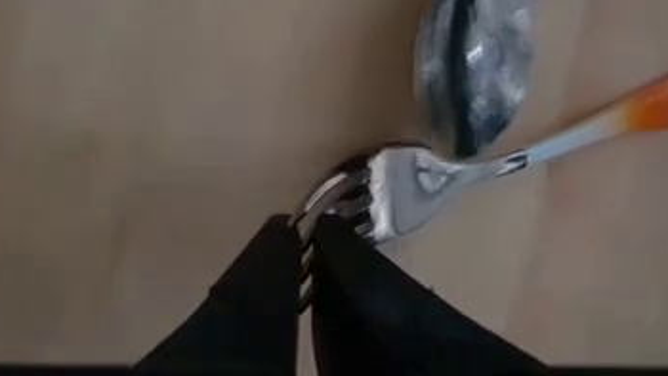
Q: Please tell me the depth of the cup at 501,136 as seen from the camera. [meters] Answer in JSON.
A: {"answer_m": null}
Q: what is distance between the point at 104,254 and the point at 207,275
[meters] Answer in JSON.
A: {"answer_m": 0.021}
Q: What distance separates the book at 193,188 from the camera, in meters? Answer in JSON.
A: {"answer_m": null}
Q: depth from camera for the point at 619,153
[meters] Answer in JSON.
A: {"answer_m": 0.190}
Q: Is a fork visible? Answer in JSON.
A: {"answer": true}
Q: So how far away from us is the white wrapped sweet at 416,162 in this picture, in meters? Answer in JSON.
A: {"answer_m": null}
